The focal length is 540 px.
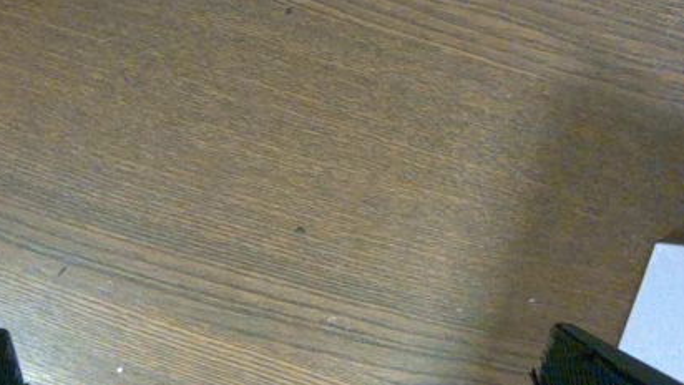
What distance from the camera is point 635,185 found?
11.20 inches

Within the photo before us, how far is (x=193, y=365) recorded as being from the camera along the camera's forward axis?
10.81 inches

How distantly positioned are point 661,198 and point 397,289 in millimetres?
139

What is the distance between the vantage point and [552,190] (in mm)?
283

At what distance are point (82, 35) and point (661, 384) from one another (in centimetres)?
29.0

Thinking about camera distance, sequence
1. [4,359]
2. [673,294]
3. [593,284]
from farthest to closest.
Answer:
[593,284] → [673,294] → [4,359]

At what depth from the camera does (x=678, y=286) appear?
0.255 m

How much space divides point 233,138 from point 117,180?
0.066 meters

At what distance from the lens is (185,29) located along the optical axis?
0.276 metres

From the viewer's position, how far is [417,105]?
0.281 meters

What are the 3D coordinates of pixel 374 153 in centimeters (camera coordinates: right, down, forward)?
(1.6, -2.0, 27.9)

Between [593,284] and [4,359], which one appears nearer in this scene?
[4,359]

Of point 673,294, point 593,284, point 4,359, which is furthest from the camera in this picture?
point 593,284

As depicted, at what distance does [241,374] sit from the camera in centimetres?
27.6

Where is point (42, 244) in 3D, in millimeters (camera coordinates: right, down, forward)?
(-159, 28, 272)

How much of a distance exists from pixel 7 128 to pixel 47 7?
0.070 m

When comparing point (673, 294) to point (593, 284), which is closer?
point (673, 294)

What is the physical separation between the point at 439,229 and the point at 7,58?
9.75 inches

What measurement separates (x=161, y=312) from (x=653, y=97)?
0.273 meters

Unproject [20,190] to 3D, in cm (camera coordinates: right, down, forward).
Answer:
(-17.2, -0.1, 27.2)

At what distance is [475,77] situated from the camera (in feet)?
0.926

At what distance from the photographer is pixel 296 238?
27.7 cm

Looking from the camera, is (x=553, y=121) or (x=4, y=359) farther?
(x=553, y=121)
